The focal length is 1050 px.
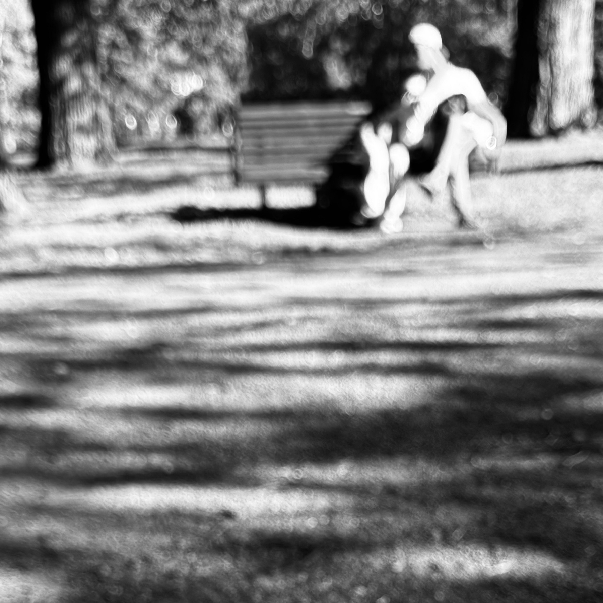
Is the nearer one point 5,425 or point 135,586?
point 135,586

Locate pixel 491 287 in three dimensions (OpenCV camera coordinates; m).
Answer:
(1.23, -0.09, 6.80)

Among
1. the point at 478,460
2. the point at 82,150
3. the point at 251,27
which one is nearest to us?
the point at 478,460

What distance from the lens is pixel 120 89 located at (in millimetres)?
21438

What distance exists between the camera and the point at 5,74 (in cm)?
2086

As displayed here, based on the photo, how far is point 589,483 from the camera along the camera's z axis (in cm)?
395

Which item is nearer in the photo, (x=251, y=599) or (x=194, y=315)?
(x=251, y=599)

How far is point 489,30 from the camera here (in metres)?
23.9

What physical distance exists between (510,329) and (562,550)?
2493 millimetres

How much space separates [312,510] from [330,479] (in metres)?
0.26

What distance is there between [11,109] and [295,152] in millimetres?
13224

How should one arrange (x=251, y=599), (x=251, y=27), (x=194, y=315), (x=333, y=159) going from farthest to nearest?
(x=251, y=27)
(x=333, y=159)
(x=194, y=315)
(x=251, y=599)

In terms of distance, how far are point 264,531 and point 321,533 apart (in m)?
0.20

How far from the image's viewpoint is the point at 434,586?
129 inches

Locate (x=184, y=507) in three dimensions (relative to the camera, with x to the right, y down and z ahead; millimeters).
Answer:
(-432, 760, 3877)

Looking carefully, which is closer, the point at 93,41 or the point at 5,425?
the point at 5,425

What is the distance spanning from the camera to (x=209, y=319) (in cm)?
626

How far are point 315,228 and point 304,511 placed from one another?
588cm

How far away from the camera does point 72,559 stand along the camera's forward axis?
11.5ft

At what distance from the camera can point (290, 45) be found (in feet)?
76.4

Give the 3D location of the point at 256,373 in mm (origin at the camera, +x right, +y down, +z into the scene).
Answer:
(-225, 361, 5289)

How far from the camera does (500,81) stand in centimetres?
2252

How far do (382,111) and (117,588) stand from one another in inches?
282
